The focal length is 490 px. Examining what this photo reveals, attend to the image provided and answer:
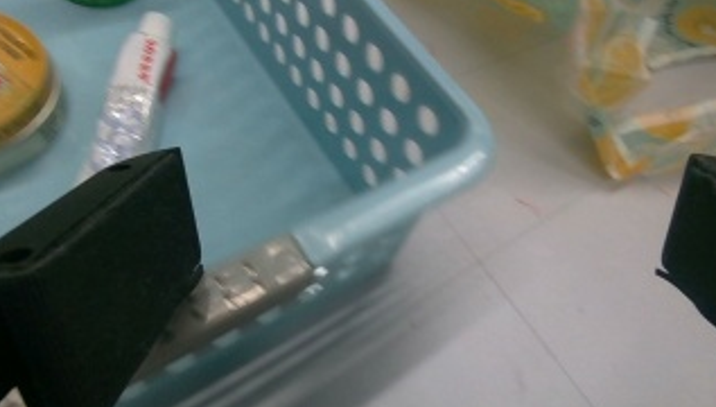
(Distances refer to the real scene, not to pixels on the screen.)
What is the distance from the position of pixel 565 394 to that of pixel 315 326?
101 mm

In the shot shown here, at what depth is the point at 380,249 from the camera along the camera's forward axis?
178 mm

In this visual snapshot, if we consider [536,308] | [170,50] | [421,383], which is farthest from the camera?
[170,50]

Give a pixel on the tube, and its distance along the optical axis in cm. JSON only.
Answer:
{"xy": [132, 89], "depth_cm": 20.1}

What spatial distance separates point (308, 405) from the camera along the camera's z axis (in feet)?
0.557

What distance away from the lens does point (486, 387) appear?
180 millimetres

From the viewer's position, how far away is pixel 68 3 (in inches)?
9.82

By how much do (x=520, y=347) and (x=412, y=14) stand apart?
19.6cm

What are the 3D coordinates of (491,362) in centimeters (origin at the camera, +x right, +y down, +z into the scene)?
(5.2, 6.2, 18.5)

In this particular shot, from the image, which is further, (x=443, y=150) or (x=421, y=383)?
(x=421, y=383)

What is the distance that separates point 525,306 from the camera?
200mm

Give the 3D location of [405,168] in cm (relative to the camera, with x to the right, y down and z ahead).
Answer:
(1.7, -1.2, 17.0)

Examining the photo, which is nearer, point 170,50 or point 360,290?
point 360,290

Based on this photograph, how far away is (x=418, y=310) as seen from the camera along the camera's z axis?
0.634 ft

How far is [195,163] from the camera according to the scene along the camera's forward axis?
21.1cm

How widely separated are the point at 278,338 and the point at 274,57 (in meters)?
0.125

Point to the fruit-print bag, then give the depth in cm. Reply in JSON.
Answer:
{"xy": [710, 30], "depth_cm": 32.1}

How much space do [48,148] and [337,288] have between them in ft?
0.423

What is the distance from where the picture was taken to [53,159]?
0.667 feet
